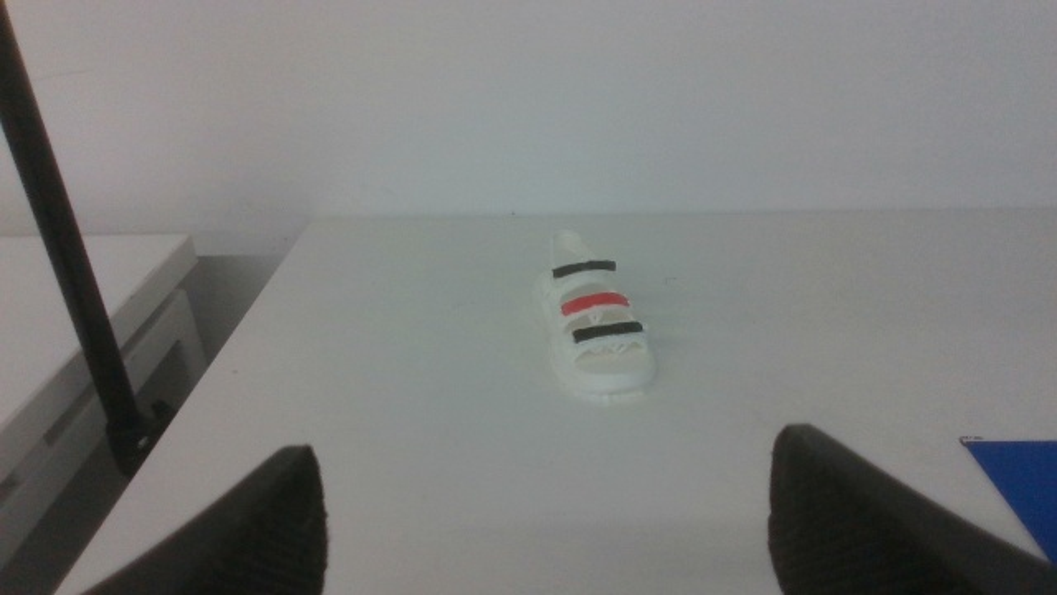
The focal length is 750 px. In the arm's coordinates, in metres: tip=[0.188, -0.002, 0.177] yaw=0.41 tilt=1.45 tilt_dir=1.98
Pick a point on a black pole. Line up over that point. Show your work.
Black pole: at (75, 263)
Going straight down, the gripper lands: below the image
Gap right in the image ≈ -0.268 m
Gap up in the image ≈ 0.306 m
Image right, in the arm's axes = (cos(yaw), sin(yaw)) = (cos(0.41), sin(0.41)) = (0.917, 0.399)
Image up, in the arm's axes = (-sin(yaw), cos(yaw)) = (-0.399, 0.917)
Move = gap right · image right + gap up · image up = -0.268 · (0.917, 0.399) + 0.306 · (-0.399, 0.917) = (-0.368, 0.174) m
Target = tip + move = (0.188, -0.002) + (-0.368, 0.174) = (-0.180, 0.172) m
Length of the move = √((-0.368)² + 0.174²) = 0.407 m
Lined up already (within 0.02 m)? 0.407 ≥ 0.02, so no
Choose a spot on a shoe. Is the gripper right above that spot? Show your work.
Shoe: at (598, 331)
Going straight down, the gripper lands: below the image
Gap right in the image ≈ 0.036 m
Gap up in the image ≈ 0.280 m
Image right, in the arm's axes = (cos(yaw), sin(yaw)) = (cos(0.41), sin(0.41)) = (0.917, 0.399)
Image up, in the arm's axes = (-sin(yaw), cos(yaw)) = (-0.399, 0.917)
Move = gap right · image right + gap up · image up = 0.036 · (0.917, 0.399) + 0.280 · (-0.399, 0.917) = (-0.079, 0.271) m
Target = tip + move = (0.188, -0.002) + (-0.079, 0.271) = (0.109, 0.269) m
Length of the move = √((-0.079)² + 0.271²) = 0.282 m
Lined up (within 0.02 m)? 0.282 ≥ 0.02, so no
